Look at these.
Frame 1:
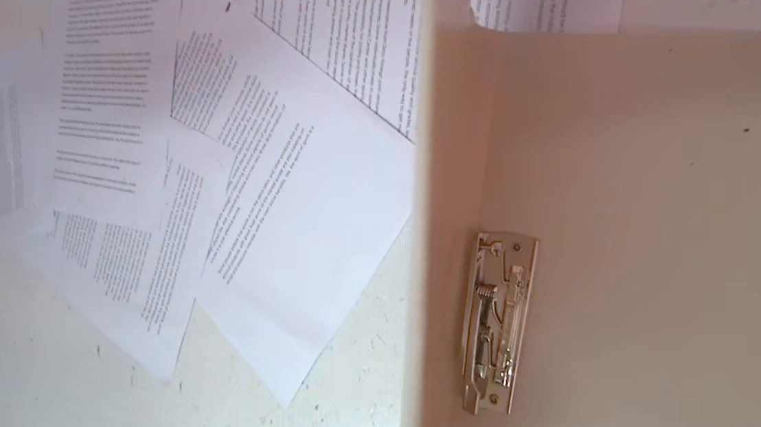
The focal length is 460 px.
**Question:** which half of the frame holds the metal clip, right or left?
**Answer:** Right.

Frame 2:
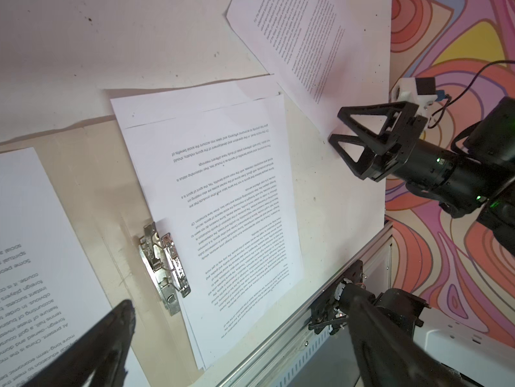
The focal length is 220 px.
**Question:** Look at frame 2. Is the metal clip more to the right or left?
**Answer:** Left.

